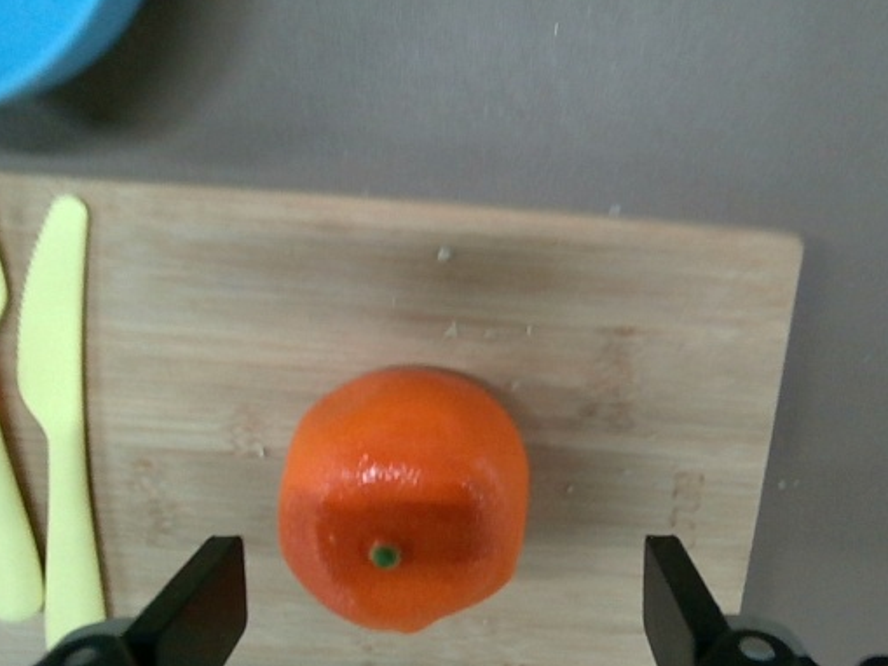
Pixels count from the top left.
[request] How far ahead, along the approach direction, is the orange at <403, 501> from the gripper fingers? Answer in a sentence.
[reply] To be level with the orange at <403, 501>, the gripper must still advance 0.010 m.
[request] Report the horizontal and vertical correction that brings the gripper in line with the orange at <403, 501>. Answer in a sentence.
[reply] The end effector points straight at the orange at <403, 501> after shifting 0.012 m to the left and 0.008 m up.
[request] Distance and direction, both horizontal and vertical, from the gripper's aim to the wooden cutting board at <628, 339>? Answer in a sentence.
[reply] In the wrist camera view, aligning the jaws with the wooden cutting board takes a move of 0.056 m to the right and 0.043 m up.
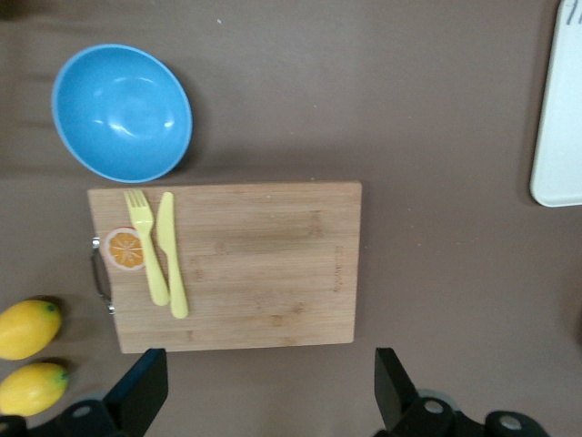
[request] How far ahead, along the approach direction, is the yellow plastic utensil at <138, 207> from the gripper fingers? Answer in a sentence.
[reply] To be level with the yellow plastic utensil at <138, 207>, the gripper must still advance 0.262 m.
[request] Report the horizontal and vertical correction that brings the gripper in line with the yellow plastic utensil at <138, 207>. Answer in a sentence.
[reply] The end effector points straight at the yellow plastic utensil at <138, 207> after shifting 0.176 m to the left and 0.058 m up.
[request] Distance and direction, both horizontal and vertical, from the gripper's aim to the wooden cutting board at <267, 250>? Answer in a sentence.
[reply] In the wrist camera view, aligning the jaws with the wooden cutting board takes a move of 0.024 m to the left and 0.000 m up.
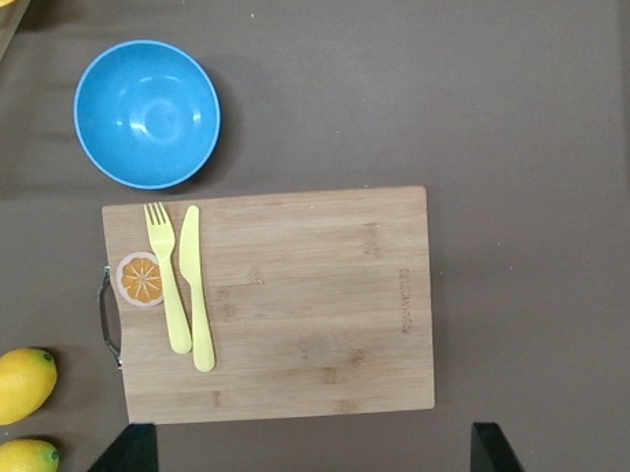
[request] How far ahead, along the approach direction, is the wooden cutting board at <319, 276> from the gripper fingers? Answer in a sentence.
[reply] To be level with the wooden cutting board, the gripper must still advance 0.382 m.
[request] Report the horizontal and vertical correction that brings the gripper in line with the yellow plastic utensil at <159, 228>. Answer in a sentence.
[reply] The end effector points straight at the yellow plastic utensil at <159, 228> after shifting 0.181 m to the left and 0.035 m up.
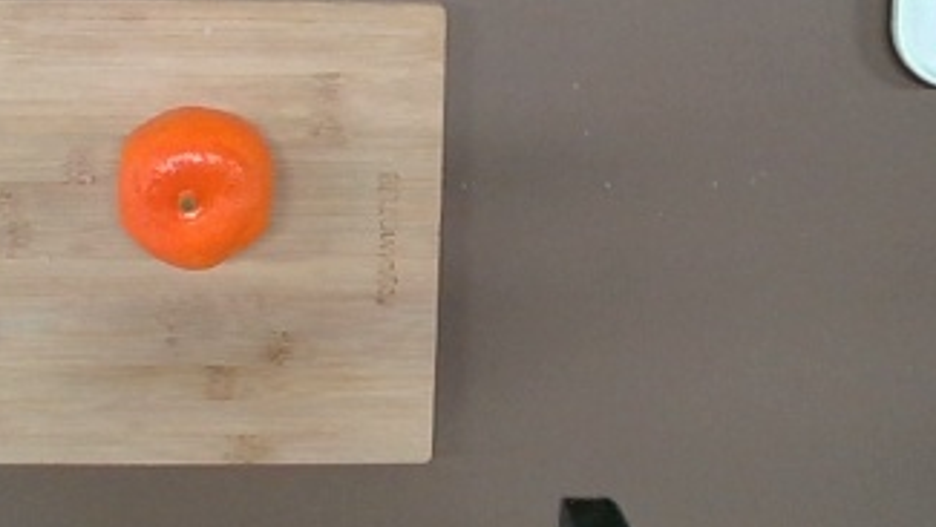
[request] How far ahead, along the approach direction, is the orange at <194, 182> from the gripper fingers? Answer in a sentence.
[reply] To be level with the orange at <194, 182>, the gripper must still advance 0.329 m.
